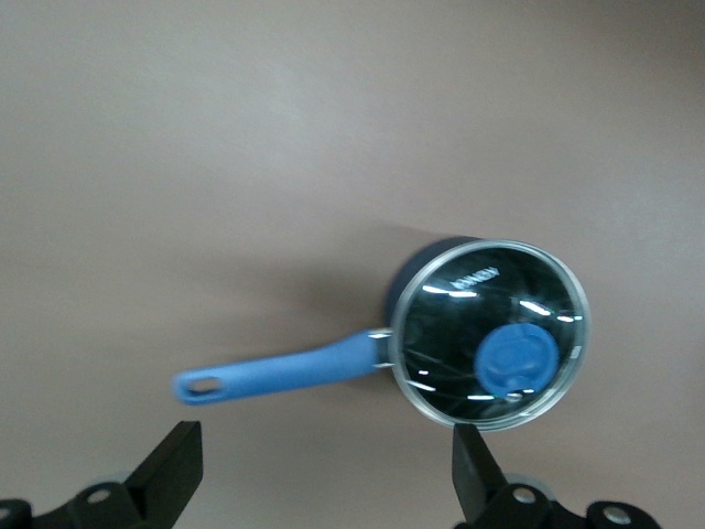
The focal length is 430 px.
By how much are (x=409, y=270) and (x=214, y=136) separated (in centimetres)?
22.4

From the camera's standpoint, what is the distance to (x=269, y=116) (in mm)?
397

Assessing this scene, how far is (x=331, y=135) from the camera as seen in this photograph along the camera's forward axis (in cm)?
40.5

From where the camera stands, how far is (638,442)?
0.497 metres

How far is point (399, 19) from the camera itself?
0.391 m

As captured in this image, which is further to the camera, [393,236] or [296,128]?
[393,236]

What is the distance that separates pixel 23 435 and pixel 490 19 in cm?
61.9

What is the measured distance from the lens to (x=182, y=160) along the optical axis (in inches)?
15.68

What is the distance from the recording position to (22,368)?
0.422m

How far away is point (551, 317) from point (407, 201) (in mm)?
170

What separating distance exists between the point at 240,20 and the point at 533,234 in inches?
13.68

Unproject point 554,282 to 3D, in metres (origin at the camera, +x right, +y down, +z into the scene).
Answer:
(0.167, 0.011, 0.357)

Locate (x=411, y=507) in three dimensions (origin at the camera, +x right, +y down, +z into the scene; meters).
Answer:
(0.064, 0.273, 0.486)

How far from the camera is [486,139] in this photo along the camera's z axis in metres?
0.417

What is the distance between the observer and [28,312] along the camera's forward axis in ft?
1.352

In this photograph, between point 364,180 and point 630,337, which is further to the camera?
point 630,337

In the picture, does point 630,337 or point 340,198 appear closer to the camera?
point 340,198
